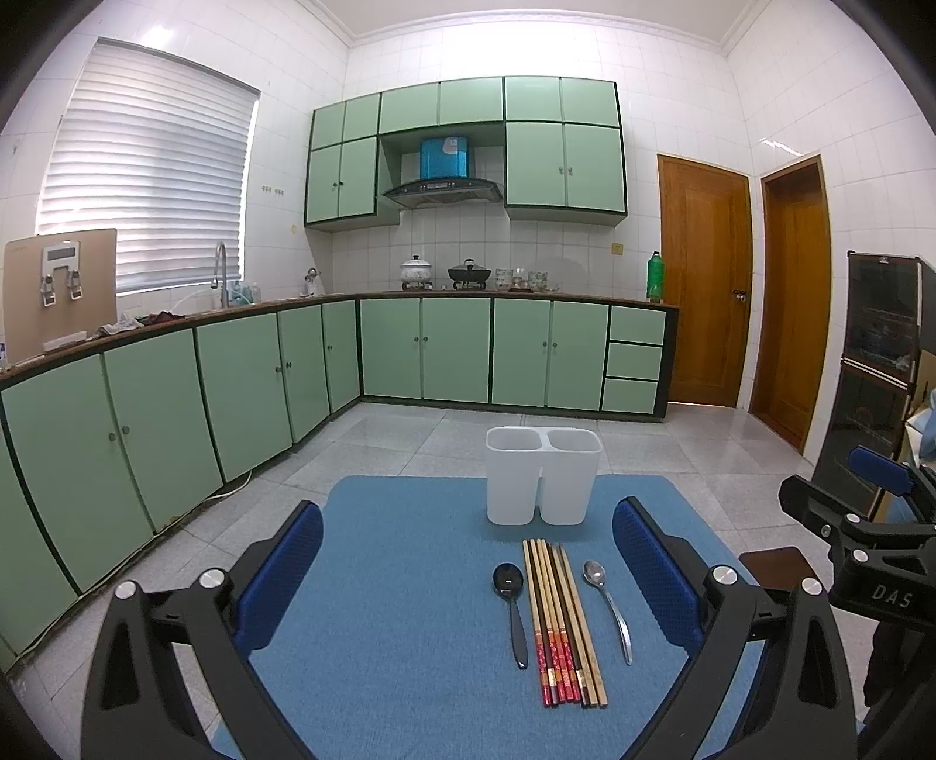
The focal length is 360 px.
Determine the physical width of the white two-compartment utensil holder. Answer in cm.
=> 14cm.
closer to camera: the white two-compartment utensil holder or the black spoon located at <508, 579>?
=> The black spoon.
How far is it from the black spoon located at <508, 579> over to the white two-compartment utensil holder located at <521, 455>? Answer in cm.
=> 15cm.
